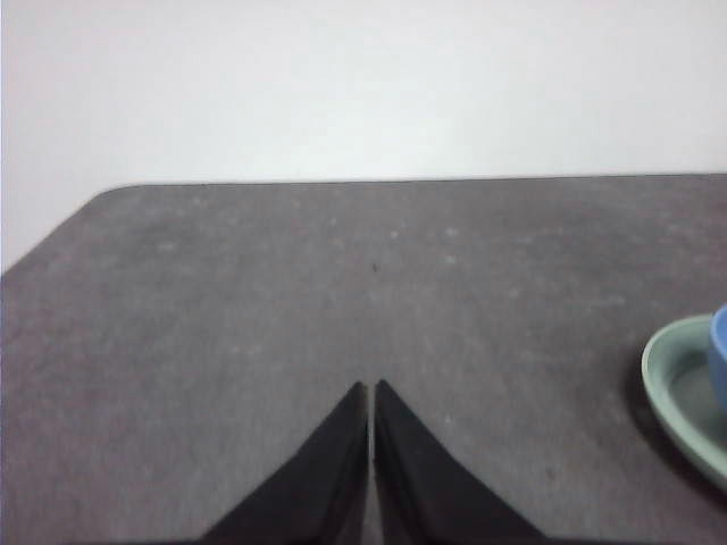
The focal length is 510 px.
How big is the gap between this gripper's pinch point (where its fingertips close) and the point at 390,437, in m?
0.03

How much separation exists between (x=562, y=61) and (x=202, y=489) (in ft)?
2.17

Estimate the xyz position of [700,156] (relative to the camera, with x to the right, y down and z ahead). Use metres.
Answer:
(0.485, -0.173, 0.765)

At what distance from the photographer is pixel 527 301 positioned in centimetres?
43.9

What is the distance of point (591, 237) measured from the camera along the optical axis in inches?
22.00

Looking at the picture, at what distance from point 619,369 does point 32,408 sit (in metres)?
0.38

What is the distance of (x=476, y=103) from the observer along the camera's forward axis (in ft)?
2.29

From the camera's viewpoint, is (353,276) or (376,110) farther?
(376,110)

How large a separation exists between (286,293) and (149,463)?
0.19 metres

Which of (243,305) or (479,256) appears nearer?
(243,305)

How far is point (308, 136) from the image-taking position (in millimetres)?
696

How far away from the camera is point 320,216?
24.04 inches

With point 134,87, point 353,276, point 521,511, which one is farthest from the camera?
point 134,87

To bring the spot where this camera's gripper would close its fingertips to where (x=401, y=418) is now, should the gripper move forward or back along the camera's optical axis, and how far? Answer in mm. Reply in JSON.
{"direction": "back", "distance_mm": 22}

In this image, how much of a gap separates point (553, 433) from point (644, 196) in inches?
19.33

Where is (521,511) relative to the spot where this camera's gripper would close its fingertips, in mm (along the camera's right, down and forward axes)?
(73, 89, 134)

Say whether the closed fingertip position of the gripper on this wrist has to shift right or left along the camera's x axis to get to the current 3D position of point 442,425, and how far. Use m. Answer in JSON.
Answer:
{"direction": "right", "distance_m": 0.041}

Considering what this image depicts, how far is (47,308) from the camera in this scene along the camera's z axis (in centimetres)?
42.0

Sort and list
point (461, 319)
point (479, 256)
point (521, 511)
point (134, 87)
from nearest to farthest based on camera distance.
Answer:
point (521, 511) → point (461, 319) → point (479, 256) → point (134, 87)

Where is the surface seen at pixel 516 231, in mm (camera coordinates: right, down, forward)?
(160, -47, 574)

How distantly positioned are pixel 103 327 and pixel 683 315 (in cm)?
45.9

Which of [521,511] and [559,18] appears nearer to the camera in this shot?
[521,511]

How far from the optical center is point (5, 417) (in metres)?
0.31

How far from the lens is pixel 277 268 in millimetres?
487

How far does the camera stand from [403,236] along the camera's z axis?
1.833ft

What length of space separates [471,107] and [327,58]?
202mm

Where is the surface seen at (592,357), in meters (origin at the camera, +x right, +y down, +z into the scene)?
(0.157, 0.060, 0.370)
